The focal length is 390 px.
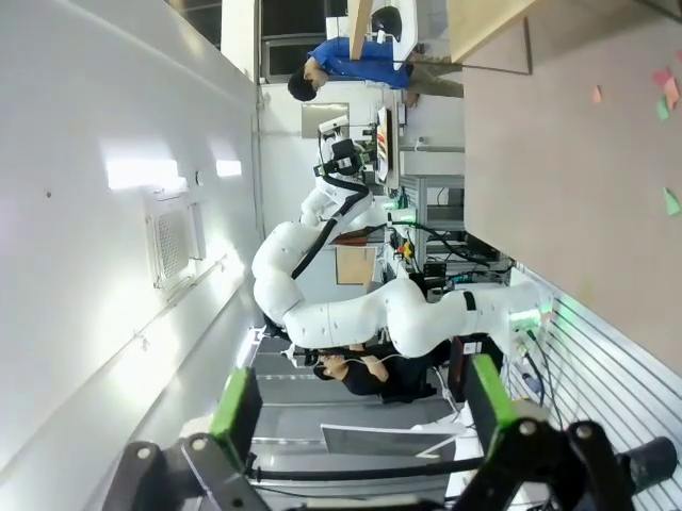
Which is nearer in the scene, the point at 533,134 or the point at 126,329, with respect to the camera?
the point at 533,134

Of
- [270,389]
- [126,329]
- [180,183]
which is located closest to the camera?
[126,329]

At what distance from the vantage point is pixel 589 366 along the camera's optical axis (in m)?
0.658

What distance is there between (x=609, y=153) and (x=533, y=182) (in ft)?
0.768

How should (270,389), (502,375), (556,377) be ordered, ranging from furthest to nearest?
1. (270,389)
2. (502,375)
3. (556,377)

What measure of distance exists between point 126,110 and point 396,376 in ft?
8.219

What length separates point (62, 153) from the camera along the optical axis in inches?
59.46

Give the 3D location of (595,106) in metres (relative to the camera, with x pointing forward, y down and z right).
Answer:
(0.428, -0.222, 0.360)

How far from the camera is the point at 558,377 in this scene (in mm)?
772

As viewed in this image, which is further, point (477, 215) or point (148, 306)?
point (148, 306)

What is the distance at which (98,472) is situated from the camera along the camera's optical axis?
159.7cm

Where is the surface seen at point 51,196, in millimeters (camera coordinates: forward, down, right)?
(1457, -324, -1405)

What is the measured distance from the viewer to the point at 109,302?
6.420 feet

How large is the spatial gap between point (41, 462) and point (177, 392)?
1.600m

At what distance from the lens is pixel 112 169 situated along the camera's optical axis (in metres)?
1.990

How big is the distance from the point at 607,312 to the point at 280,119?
5.115m

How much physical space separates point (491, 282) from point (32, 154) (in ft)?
8.928

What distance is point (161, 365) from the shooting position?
99.78 inches

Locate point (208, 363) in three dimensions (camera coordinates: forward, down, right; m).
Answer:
(3.476, 0.974, -1.294)

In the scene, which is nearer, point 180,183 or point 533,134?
point 533,134

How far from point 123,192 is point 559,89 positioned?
2.371 metres

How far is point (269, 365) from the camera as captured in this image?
4.572 metres

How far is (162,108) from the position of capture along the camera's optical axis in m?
2.579
